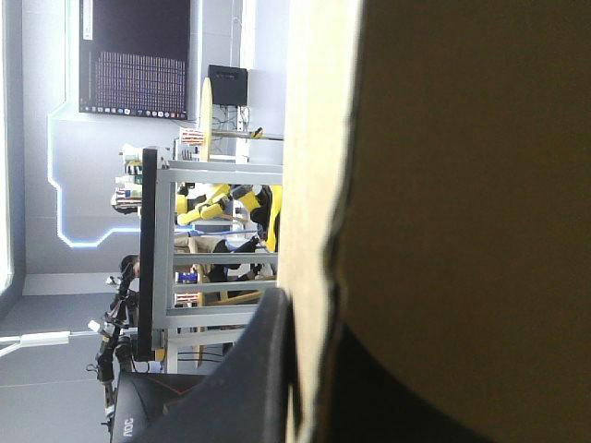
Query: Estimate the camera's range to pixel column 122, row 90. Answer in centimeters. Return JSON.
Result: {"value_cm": 488.2}
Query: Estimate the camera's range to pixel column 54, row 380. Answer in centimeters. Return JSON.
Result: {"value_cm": 377.3}
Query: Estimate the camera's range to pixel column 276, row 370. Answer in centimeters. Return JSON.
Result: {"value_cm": 7.8}
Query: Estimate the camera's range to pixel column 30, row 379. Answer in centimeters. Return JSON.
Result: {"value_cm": 377.5}
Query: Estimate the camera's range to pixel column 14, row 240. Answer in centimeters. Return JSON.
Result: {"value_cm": 489.6}
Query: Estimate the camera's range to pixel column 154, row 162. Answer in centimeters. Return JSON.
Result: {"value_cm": 155.0}
